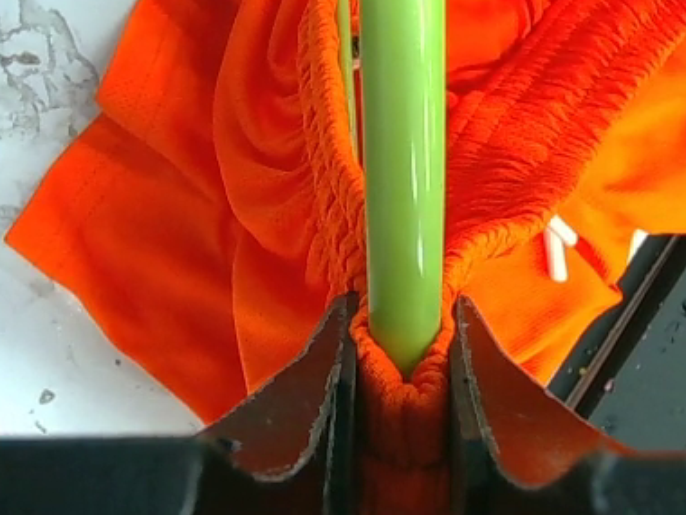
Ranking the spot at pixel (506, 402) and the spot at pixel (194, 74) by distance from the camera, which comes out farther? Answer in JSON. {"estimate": "spot at pixel (194, 74)"}
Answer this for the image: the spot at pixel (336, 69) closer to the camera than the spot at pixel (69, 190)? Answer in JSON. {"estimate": true}
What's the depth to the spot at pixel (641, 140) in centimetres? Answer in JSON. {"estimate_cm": 28.8}
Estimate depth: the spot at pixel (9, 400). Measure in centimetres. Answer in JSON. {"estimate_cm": 27.5}
